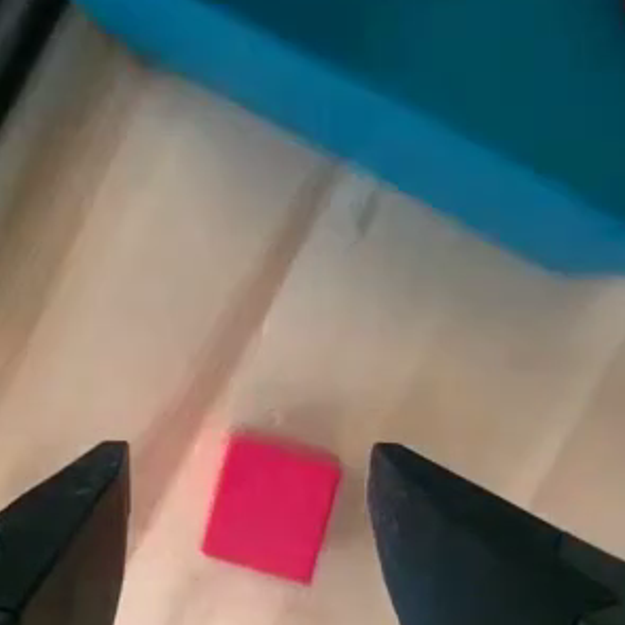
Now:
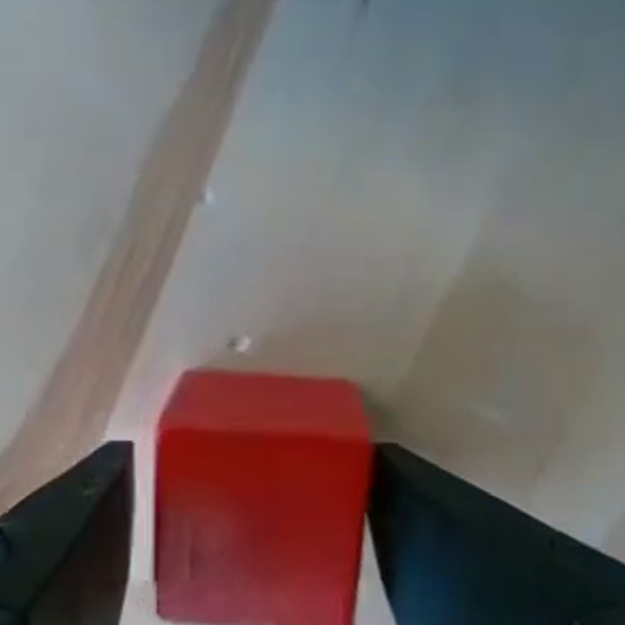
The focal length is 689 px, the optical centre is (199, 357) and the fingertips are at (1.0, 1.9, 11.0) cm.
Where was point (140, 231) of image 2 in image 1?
[222, 343]
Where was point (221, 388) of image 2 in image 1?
[264, 436]
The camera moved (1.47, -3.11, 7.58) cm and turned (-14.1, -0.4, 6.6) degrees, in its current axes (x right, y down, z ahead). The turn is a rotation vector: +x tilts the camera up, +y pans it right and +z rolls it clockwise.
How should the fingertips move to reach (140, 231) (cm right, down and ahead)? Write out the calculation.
Same point in image 1: (222, 343)
Lens distortion: small
Corrected for the turn = (222, 343) rotated by (14.1, 0.4, -6.6) degrees = (216, 166)
Parallax in x = 216 - 140 = 76 px
Pixels from centre = 216 - 199 = 17 px
Depth = (focal length * move right - pixels from centre * move ahead) / parallax = (689 * 1.47 - 17 * 7.58) / 76 = (1012.83 - 128.86) / 76 = 883.97 / 76 = 11.6 cm
Right of the camera = (x - centre x) * depth / focal length = (140 - 199) * 11.6 / 689 = -1.0 cm
Down from the camera = (y - centre y) * depth / focal length = (231 - 357) * 11.6 / 689 = -2.1 cm
Offset = (right, down, depth) - fingertips = (-1.0, -2.1, 11.6) - (1.0, 1.9, 11.0) = (-2.0, -4.0, 0.6) cm
Between the fingers? no
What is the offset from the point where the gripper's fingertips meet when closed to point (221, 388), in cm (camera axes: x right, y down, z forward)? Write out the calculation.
Same point in image 1: (264, 436)
Lens distortion: small
Corrected for the turn = (264, 436) rotated by (14.1, 0.4, -6.6) degrees = (268, 258)
Parallax in y = 258 - 388 = -130 px
Pixels from centre = 258 - 357 = -99 px
Depth = (focal length * move down - pixels from centre * move ahead) / parallax = (689 * (-3.11) - (-99) * 7.58) / (-130) = (-2142.79 - (-750.42)) / (-130) = -1392.37 / (-130) = 10.7 cm
Right of the camera = (x - centre x) * depth / focal length = (221 - 199) * 10.7 / 689 = 0.3 cm
Down from the camera = (y - centre y) * depth / focal length = (388 - 357) * 10.7 / 689 = 0.5 cm
Offset = (right, down, depth) - fingertips = (0.3, 0.5, 10.7) - (1.0, 1.9, 11.0) = (-0.7, -1.4, -0.3) cm
Between the fingers? maybe
